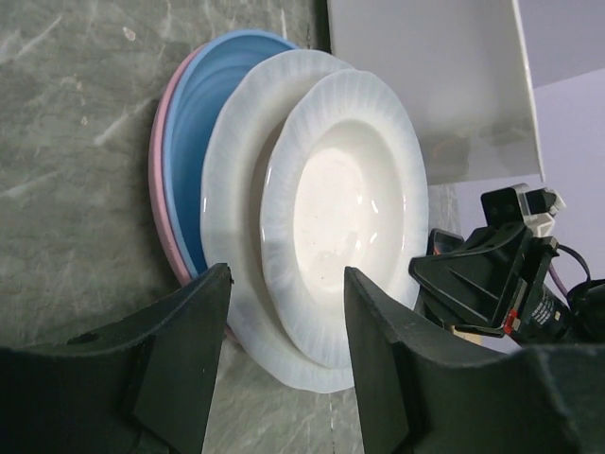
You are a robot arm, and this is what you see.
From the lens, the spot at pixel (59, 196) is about 15 cm away.
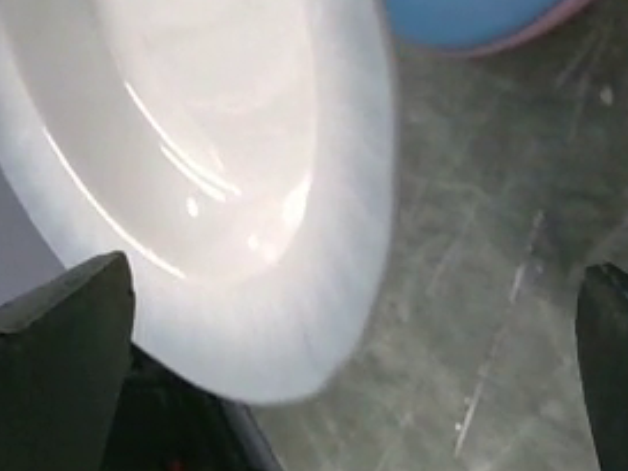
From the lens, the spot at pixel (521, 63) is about 30 cm away.
